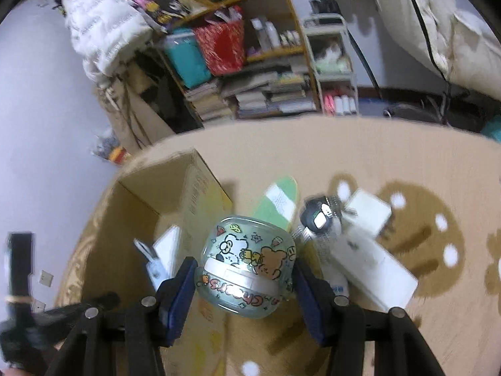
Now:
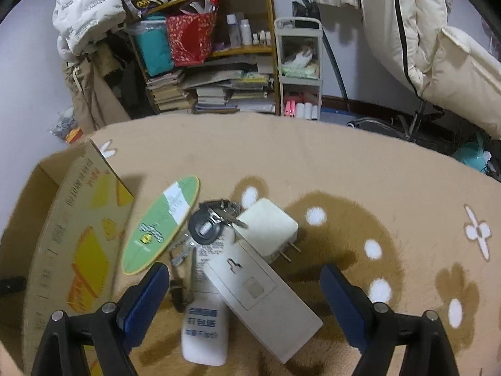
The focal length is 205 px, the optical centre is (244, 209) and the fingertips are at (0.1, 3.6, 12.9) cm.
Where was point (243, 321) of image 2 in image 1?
[366, 289]
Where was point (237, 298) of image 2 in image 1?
[360, 271]
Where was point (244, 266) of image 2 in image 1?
[359, 246]
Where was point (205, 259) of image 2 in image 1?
[325, 246]
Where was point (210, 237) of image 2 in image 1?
[325, 227]
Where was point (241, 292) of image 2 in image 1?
[362, 266]
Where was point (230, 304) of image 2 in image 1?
[354, 278]
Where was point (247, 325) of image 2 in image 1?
[369, 292]
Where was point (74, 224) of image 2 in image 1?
[197, 231]
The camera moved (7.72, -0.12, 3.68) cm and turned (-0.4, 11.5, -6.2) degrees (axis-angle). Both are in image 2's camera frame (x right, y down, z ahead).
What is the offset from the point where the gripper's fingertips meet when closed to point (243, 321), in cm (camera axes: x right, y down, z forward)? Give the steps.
Same point in image 1: (366, 289)
Lens distortion: too large to triangulate
Estimated depth ≈ 14.7 cm
Right of the camera ≈ 0.0 cm
Down from the camera ≈ 9.0 cm
From the fingertips = (right, down, depth) − fingertips = (0.0, 9.0, 14.7) − (0.1, 3.6, 12.9) = (-0.1, 5.4, 1.8) cm
If I closed now, would that point be between the fingertips? no
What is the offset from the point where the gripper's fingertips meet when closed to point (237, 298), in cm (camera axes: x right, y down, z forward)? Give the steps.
Same point in image 1: (360, 271)
Lens distortion: too large to triangulate
Estimated depth ≈ 15.6 cm
Right of the camera ≈ -0.5 cm
Down from the camera ≈ 7.3 cm
From the fingertips = (right, down, depth) − fingertips = (-0.5, 7.3, 15.6) − (0.1, 3.6, 12.9) = (-0.6, 3.7, 2.7) cm
If I closed now, would that point be between the fingertips? no
